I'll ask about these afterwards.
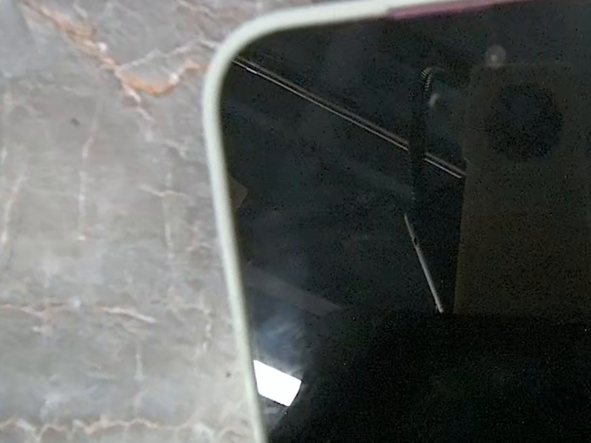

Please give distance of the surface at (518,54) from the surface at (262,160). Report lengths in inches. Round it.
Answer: About 2 inches
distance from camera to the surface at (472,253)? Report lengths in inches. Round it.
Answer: About 3 inches
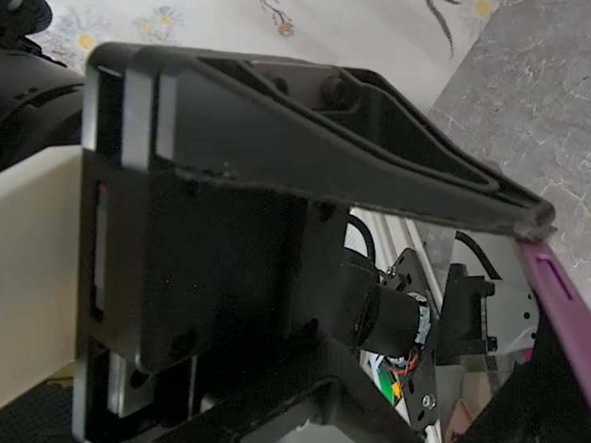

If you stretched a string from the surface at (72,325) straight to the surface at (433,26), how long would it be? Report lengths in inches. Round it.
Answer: About 27 inches
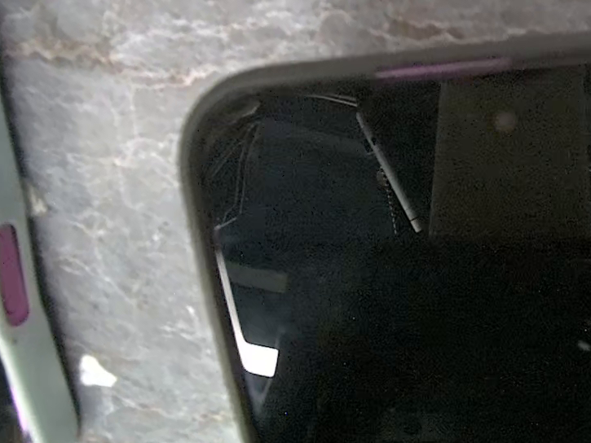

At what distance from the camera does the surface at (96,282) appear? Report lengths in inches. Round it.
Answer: About 6 inches
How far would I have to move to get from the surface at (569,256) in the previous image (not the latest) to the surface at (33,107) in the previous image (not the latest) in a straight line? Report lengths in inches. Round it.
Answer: About 15 inches
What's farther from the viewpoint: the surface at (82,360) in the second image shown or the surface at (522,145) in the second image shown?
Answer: The surface at (522,145) in the second image shown
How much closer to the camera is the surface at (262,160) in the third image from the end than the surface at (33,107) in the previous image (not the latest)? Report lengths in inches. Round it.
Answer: 4 inches
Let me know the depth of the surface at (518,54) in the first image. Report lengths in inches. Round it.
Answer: About 3 inches
